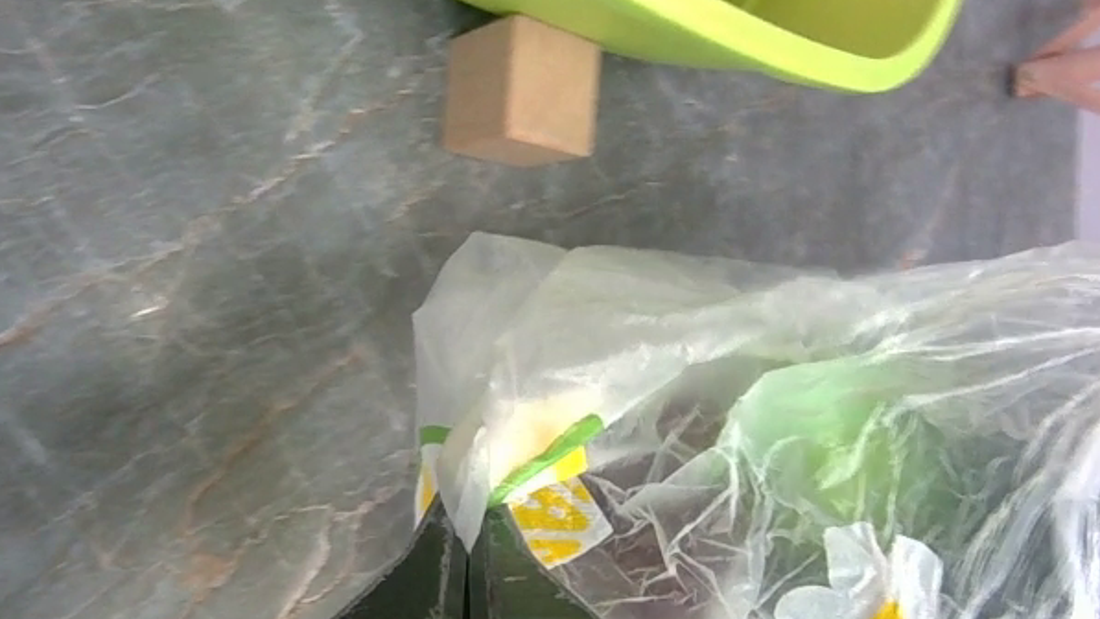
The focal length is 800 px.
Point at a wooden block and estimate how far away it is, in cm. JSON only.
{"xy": [518, 122], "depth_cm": 20.1}
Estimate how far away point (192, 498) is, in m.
0.191
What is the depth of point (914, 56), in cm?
22.0
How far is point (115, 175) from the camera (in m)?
0.172
